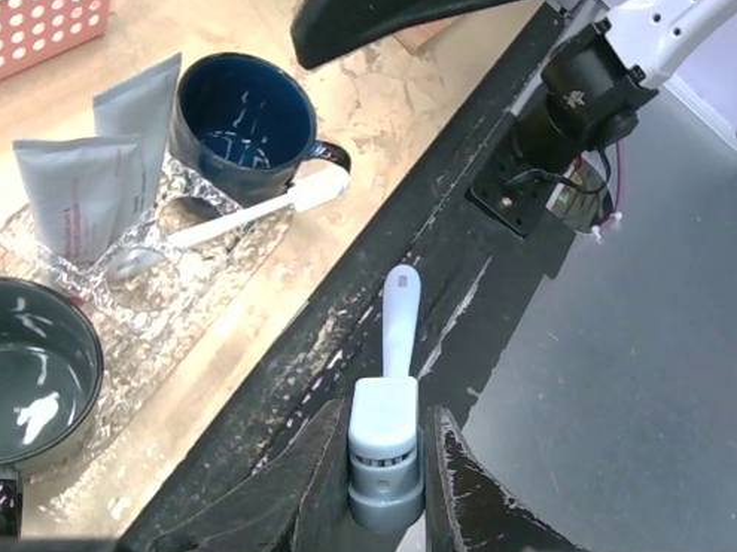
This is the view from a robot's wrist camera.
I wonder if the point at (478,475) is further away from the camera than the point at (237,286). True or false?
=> False.
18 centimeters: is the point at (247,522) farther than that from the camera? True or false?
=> False.
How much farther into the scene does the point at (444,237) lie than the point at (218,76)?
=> About 10.9 centimeters.
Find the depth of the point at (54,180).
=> About 29.8 centimeters.
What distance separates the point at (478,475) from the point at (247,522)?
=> About 3.6 centimeters.
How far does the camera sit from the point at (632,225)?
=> About 64.4 centimeters.
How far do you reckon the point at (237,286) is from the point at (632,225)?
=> About 41.0 centimeters.
